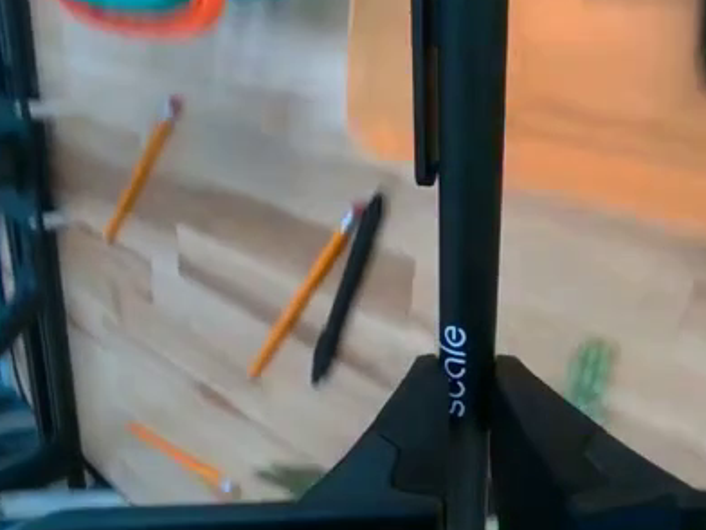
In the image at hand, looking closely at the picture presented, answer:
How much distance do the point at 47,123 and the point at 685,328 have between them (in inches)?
22.70

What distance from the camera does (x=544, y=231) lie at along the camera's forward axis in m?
0.262

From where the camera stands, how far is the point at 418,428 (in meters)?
0.075

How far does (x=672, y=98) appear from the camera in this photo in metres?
0.216

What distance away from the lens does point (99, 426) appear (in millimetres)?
679

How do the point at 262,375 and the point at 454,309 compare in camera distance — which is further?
the point at 262,375

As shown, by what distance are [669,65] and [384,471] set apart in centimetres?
21.5

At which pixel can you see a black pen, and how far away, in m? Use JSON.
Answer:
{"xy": [463, 175], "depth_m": 0.090}

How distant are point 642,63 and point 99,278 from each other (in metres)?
0.523

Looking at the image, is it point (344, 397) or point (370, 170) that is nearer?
point (370, 170)

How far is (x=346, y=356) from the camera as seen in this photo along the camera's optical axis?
0.373 meters

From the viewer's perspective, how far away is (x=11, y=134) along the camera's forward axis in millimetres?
586

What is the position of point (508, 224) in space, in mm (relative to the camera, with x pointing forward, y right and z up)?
(272, 74, 19)

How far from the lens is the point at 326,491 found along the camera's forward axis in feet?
0.198

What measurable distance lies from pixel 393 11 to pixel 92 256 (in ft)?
1.484

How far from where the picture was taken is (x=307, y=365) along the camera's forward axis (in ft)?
1.329

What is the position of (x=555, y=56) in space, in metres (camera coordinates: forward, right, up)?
(0.241, 0.086, 0.088)

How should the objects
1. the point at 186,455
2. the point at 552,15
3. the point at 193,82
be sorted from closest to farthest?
1. the point at 552,15
2. the point at 193,82
3. the point at 186,455
